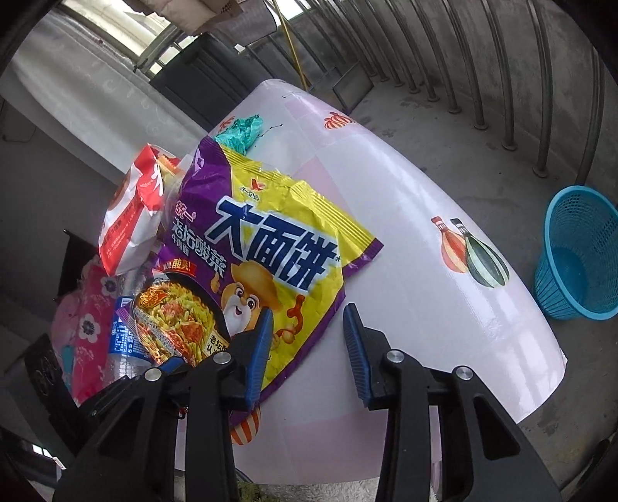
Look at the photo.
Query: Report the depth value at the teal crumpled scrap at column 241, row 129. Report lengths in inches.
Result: 12.1 inches.
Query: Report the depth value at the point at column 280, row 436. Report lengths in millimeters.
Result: 117 millimeters.
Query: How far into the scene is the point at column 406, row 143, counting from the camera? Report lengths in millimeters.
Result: 805 millimeters.
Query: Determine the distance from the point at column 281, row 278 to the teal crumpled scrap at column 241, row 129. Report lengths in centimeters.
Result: 27.4 centimeters.
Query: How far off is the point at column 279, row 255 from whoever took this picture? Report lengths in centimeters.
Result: 14.0 centimeters.
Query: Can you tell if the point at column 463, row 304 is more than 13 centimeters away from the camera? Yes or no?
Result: No.
